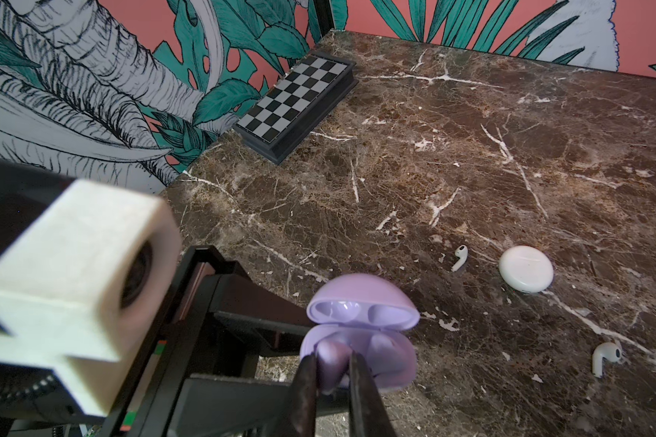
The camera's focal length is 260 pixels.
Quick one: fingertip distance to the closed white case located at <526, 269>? I estimate 0.283 m.
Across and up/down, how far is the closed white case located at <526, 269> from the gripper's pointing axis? It's 0.217 m to the right and 0.081 m down.
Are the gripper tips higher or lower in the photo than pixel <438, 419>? The gripper tips are higher in the photo.
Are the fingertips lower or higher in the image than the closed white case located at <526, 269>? In the image, the fingertips appear lower than the closed white case located at <526, 269>.
